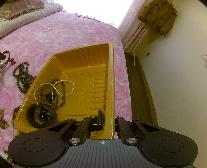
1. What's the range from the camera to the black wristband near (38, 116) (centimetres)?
18.1 centimetres from the camera.
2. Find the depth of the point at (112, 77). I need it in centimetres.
The camera is 14.4 centimetres from the point at (112, 77).
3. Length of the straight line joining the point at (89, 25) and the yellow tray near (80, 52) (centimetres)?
~72.5 centimetres
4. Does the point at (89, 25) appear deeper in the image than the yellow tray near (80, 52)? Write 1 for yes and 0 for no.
1
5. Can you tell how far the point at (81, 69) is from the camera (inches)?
It's roughly 11.7 inches from the lens.
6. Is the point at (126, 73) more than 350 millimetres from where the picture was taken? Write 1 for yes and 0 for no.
1
